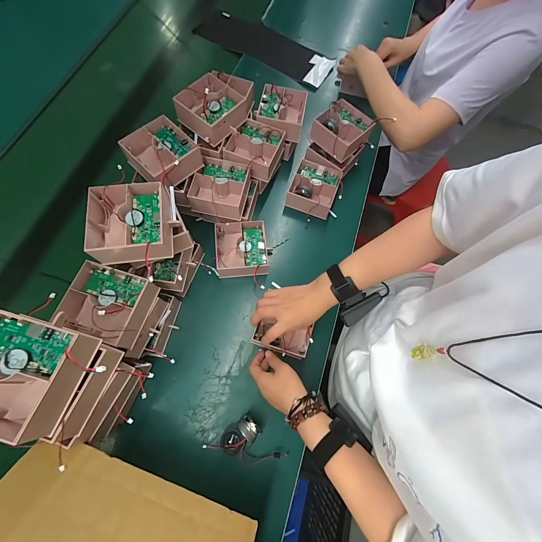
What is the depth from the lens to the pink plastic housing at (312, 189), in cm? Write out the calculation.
Edges: (321, 165), (304, 213)
Physical size across the view ~ 11.9 cm
Size in the image = sqrt((321 - 304)**2 + (213 - 165)**2) = 51 px
Focal length ~ 270 px
Distance = focal length * physical size / size in the image = 270 * 11.9 / 51 = 63.0 cm
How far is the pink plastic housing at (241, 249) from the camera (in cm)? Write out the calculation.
Edges: (241, 221), (241, 277)
Physical size across the view ~ 11.4 cm
Size in the image = 277 - 221 = 56 px
Distance = focal length * physical size / size in the image = 270 * 11.4 / 56 = 55.0 cm
